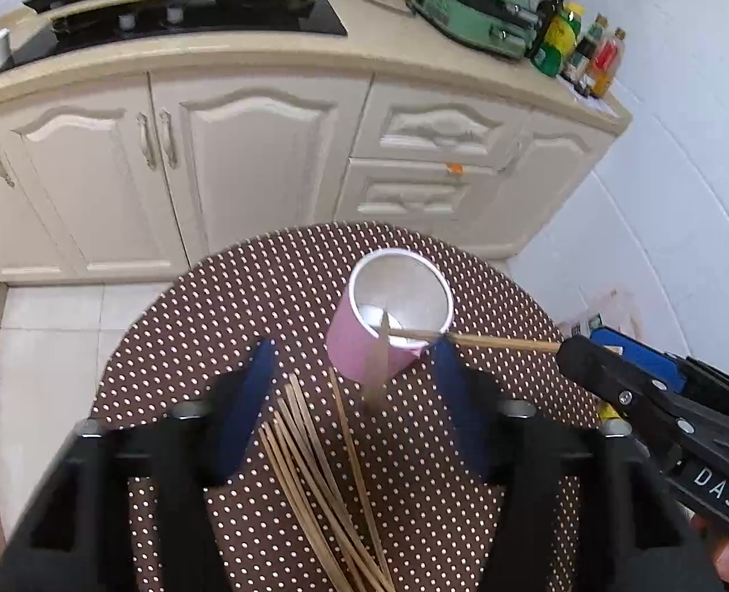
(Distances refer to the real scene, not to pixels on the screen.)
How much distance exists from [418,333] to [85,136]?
695 mm

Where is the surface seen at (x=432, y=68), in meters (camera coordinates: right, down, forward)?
(0.129, -0.410, 0.533)

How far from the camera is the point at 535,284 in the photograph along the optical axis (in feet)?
4.163

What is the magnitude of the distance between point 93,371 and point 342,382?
941 millimetres

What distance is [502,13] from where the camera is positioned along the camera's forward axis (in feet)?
1.758

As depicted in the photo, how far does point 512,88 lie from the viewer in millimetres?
598

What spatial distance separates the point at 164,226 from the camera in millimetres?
759

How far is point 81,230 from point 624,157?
5.112 feet

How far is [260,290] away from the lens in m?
0.342

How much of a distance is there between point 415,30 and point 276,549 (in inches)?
35.88

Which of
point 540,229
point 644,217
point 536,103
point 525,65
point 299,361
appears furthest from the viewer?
point 540,229

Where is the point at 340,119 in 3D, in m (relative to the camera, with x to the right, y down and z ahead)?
(-0.044, -0.338, 0.613)

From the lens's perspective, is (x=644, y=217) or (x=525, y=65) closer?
(x=525, y=65)

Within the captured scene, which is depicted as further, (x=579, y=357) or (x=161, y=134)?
(x=161, y=134)

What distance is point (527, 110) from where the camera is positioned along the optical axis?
2.184ft

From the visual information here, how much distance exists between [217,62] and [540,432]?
1.987ft

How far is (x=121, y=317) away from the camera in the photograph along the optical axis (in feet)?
2.985

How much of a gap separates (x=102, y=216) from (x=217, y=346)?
0.655 m

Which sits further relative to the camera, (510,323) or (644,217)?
(644,217)

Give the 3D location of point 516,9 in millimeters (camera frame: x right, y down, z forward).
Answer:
(339, -597, 510)

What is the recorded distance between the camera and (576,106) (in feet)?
2.190

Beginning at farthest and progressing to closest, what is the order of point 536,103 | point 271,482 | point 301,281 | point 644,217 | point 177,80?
point 644,217 > point 536,103 > point 177,80 > point 301,281 > point 271,482

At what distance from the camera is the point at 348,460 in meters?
0.286
